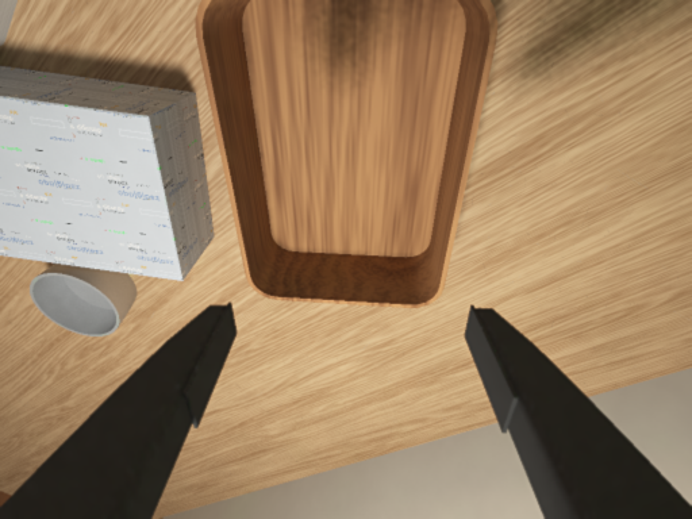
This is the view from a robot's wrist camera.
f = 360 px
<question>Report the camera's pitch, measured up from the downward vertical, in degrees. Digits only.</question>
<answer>36</answer>
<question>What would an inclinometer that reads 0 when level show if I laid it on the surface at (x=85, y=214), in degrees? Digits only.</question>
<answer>0</answer>
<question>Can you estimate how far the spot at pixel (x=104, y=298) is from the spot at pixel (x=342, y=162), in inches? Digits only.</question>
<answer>11.5</answer>
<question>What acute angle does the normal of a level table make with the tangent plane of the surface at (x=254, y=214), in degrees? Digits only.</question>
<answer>0</answer>
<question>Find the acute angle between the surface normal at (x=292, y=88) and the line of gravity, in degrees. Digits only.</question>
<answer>0</answer>
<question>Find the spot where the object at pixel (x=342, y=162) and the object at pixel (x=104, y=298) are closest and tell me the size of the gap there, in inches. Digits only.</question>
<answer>6.1</answer>
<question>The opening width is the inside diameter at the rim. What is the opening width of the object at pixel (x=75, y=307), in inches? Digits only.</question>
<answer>3.0</answer>
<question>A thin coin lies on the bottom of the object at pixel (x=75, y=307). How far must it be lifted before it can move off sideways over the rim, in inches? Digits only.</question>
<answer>1.3</answer>
